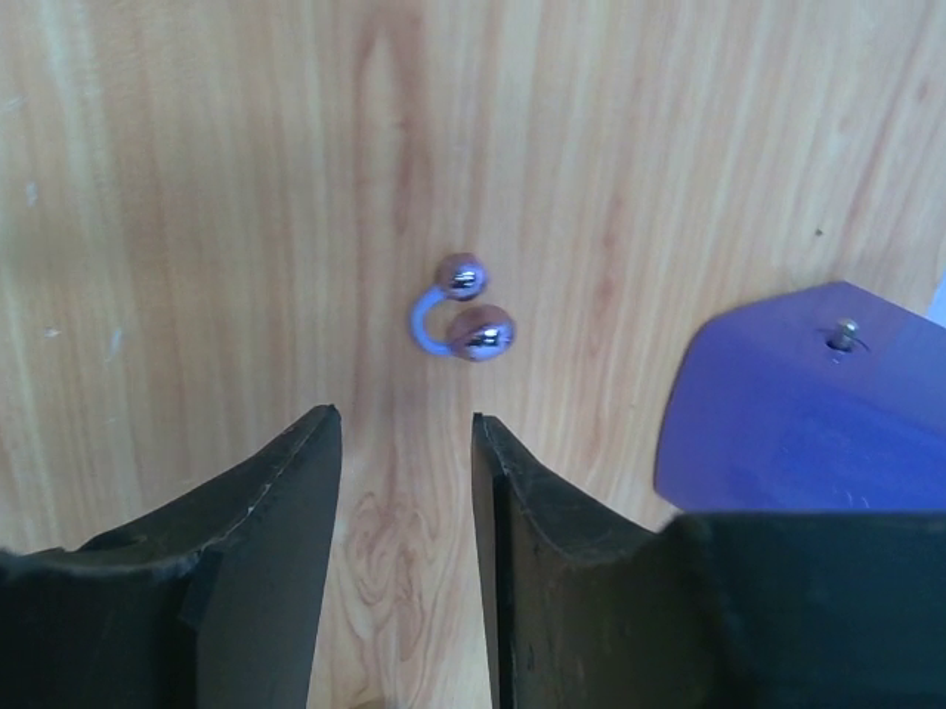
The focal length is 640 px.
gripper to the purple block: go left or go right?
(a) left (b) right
b
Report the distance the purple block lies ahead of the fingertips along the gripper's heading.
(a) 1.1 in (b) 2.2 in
a
